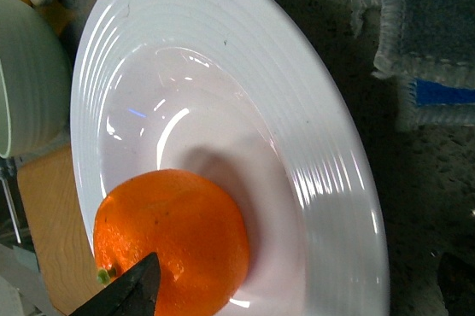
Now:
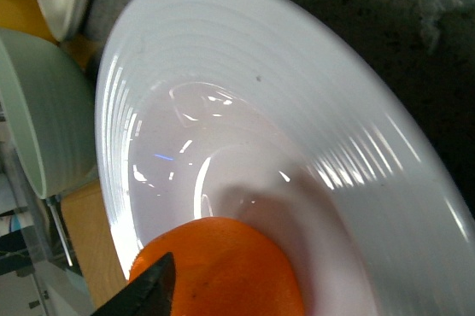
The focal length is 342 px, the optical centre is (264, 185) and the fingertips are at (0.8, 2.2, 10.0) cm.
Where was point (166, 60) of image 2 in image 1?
[148, 25]
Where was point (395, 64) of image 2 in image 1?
[332, 46]
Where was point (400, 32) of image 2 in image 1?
[337, 21]
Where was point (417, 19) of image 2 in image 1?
[349, 12]
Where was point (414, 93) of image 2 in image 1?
[344, 69]
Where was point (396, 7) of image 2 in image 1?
[336, 2]
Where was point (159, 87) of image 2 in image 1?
[139, 50]
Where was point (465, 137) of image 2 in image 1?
[376, 103]
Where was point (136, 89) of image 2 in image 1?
[117, 50]
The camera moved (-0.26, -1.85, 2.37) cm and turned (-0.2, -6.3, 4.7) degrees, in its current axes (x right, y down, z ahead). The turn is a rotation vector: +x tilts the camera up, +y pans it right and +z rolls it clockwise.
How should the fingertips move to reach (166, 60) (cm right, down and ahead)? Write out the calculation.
In image 1: (148, 25)
Lens distortion: small
Corrected for the turn = (148, 25) rotated by (0.2, 6.3, -4.7) degrees = (176, 37)
Parallax in y = 37 − 60 = -23 px
Pixels from centre = 37 − 185 = -148 px
Depth = (focal length × move down − pixels from centre × move ahead) ÷ parallax = (342 × (-1.85) − (-148) × 2.37) ÷ (-23) = (-632.7 − (-350.76)) ÷ (-23) = -281.94 ÷ (-23) = 12.3 cm
Right of the camera = (x − centre x) × depth ÷ focal length = (166 − 264) × 12.3 ÷ 342 = -3.5 cm
Down from the camera = (y − centre y) × depth ÷ focal length = (60 − 185) × 12.3 ÷ 342 = -4.5 cm
Offset = (right, down, depth) − fingertips = (-3.5, -4.5, 12.3) − (0.8, 2.2, 10.0) = (-4.3, -6.7, 2.3) cm
Would closing now pinch that exact spot? no
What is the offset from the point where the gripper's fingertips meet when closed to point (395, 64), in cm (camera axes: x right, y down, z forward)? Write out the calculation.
In image 1: (332, 46)
Lens distortion: small
Corrected for the turn = (332, 46) rotated by (0.2, 6.3, -4.7) degrees = (360, 34)
Parallax in x = 360 − 395 = -35 px
Pixels from centre = 360 − 264 = 96 px
Depth = (focal length × move right − pixels from centre × move ahead) ÷ parallax = (342 × (-0.26) − 96 × 2.37) ÷ (-35) = (-88.92 − 227.52) ÷ (-35) = -316.44 ÷ (-35) = 9.0 cm
Right of the camera = (x − centre x) × depth ÷ focal length = (395 − 264) × 9.0 ÷ 342 = 3.4 cm
Down from the camera = (y − centre y) × depth ÷ focal length = (64 − 185) × 9.0 ÷ 342 = -3.2 cm
Offset = (right, down, depth) − fingertips = (3.4, -3.2, 9.0) − (0.8, 2.2, 10.0) = (2.6, -5.4, -1.0) cm
Would closing now pinch that exact spot? no
